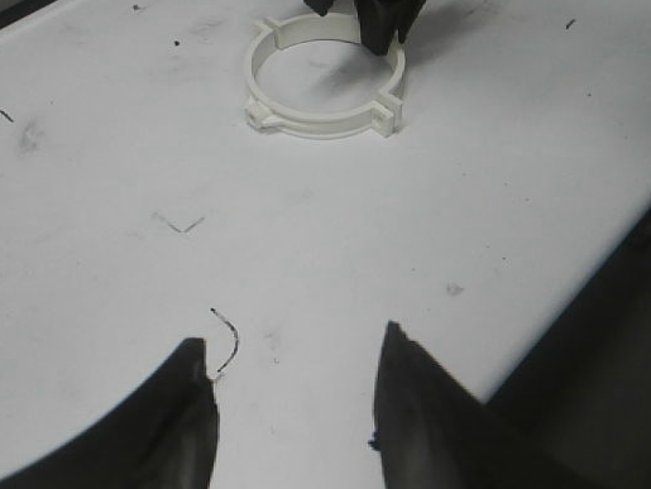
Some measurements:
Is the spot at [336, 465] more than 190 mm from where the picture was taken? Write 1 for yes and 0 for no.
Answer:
1
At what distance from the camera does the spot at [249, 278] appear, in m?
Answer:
From the lens, the spot at [249, 278] is about 0.389 m away.
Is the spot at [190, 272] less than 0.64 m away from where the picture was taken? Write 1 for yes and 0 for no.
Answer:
1
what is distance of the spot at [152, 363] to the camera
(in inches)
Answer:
The estimated depth of the spot at [152, 363] from the camera is 14.1 in.
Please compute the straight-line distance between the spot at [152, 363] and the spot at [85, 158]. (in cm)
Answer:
Straight-line distance, the spot at [152, 363] to the spot at [85, 158]: 17.4 cm.
